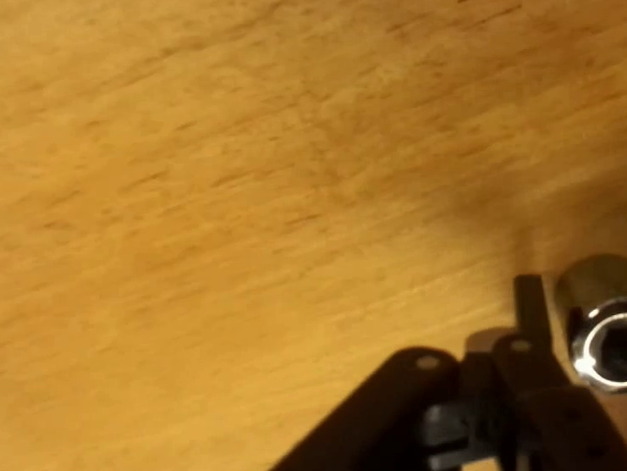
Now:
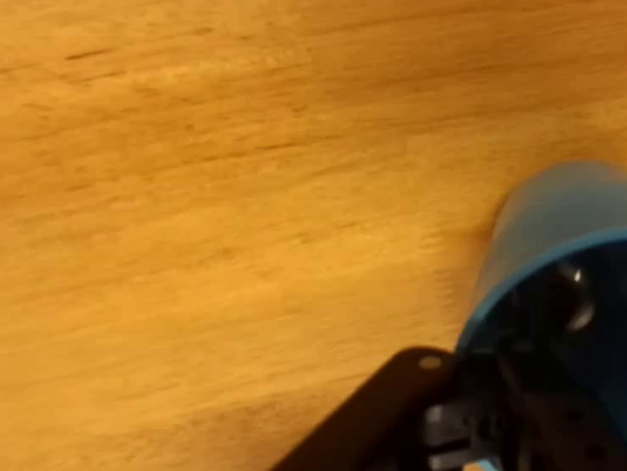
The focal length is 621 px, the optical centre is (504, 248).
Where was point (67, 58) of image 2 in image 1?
[460, 0]
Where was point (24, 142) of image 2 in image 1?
[417, 108]
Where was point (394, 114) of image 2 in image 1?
out of view
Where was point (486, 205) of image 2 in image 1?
out of view
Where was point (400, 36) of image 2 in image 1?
out of view
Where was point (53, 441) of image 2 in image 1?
hidden
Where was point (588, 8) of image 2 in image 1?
out of view
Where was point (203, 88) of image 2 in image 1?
[606, 11]
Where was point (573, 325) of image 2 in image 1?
moved
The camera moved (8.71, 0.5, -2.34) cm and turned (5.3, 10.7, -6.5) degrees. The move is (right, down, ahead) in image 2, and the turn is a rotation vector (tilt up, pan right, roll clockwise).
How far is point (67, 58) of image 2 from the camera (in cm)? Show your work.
Same point in image 1: (460, 0)
Lens distortion: small
Corrected for the turn = (460, 0) rotated by (-5.3, -10.7, 6.5) degrees = (370, 49)
Disparity in x = 370 - 67 = 303 px
Pixels from centre = 370 - 504 = -134 px
Depth = (focal length * move right - pixels from centre * move ahead) / disparity = (621 * 8.71 - (-134) * (-2.34)) / 303 = (5408.91 - 313.56) / 303 = 5095.35 / 303 = 16.8 cm
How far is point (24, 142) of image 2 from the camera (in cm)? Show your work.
Same point in image 1: (417, 108)
Lens distortion: small
Corrected for the turn = (417, 108) rotated by (-5.3, -10.7, 6.5) degrees = (311, 147)
Disparity in x = 311 - 24 = 287 px
Pixels from centre = 311 - 504 = -193 px
Depth = (focal length * move right - pixels from centre * move ahead) / disparity = (621 * 8.71 - (-193) * (-2.34)) / 287 = (5408.91 - 451.62) / 287 = 4957.29 / 287 = 17.3 cm
